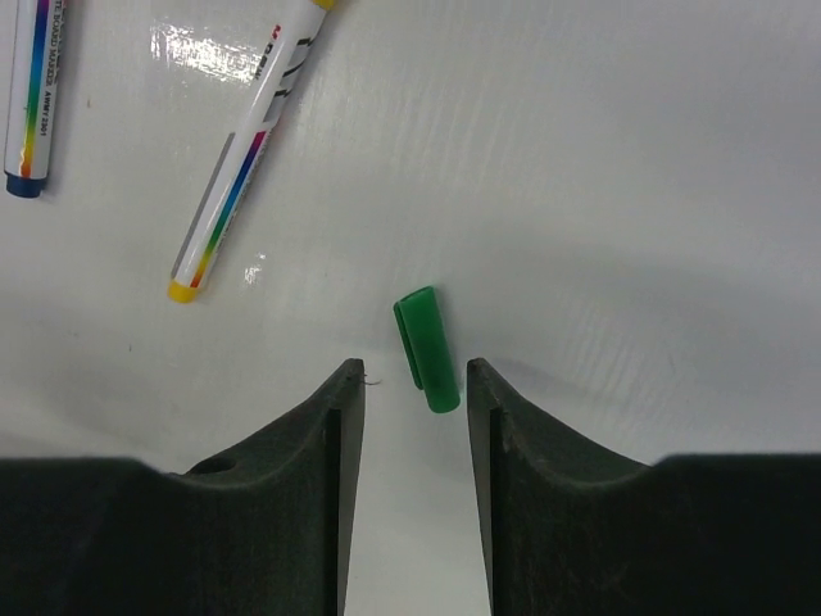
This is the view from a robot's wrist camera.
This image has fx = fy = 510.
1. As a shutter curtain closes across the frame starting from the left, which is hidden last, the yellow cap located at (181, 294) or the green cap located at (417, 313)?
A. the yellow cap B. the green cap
B
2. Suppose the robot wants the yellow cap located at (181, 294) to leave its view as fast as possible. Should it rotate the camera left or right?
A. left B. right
B
